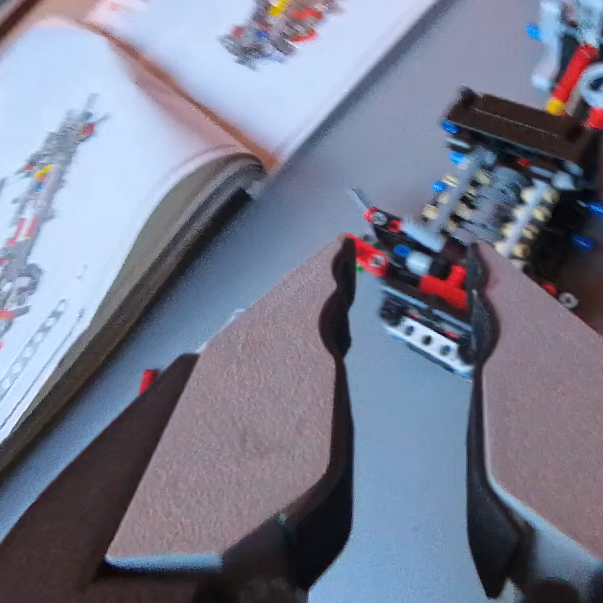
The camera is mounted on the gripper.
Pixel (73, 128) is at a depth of 12.3 inches.
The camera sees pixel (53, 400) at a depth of 10.8 inches.
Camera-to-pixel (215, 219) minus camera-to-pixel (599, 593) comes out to 8.9 inches.
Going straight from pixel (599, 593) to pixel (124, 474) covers 2.4 inches.
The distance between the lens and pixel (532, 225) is 7.2 inches.
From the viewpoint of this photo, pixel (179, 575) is 2.6 inches away.
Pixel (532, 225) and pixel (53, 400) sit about 8.7 inches from each other.
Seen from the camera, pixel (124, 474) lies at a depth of 3.2 inches.
